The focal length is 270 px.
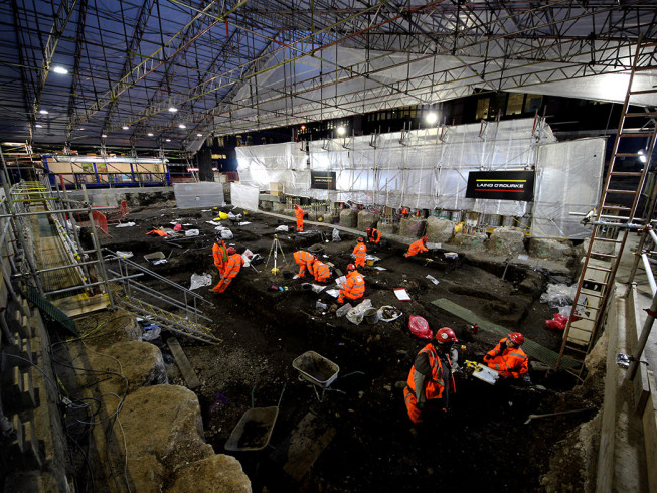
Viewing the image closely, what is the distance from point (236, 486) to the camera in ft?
8.25

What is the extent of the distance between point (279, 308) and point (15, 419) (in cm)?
546

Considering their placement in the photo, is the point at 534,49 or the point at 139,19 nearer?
the point at 534,49

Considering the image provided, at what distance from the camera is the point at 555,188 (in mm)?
10815

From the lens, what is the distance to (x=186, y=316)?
698 cm

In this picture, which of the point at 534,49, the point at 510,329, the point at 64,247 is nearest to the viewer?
the point at 510,329

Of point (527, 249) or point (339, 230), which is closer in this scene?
point (527, 249)

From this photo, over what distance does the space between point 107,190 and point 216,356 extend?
26.4 metres

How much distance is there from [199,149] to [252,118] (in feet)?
47.1

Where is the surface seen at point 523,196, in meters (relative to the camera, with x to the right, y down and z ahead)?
(8.15, -2.07, 11.36)

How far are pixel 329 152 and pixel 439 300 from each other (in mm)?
13051

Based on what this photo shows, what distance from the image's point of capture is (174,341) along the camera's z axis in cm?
608

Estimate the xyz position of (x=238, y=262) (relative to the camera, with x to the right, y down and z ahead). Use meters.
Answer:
(-2.80, 0.49, 8.62)

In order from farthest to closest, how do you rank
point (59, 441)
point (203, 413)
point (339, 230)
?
point (339, 230) → point (203, 413) → point (59, 441)

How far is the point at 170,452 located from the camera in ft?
9.36

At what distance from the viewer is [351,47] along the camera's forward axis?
15805 mm

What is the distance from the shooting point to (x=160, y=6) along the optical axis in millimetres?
15447

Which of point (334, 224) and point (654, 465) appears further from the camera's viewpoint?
point (334, 224)

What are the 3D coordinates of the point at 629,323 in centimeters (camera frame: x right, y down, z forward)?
(431, 110, 388)

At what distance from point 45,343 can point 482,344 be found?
768 cm

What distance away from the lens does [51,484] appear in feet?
6.51

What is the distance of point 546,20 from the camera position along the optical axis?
34.3 feet

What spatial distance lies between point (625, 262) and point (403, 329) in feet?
19.8
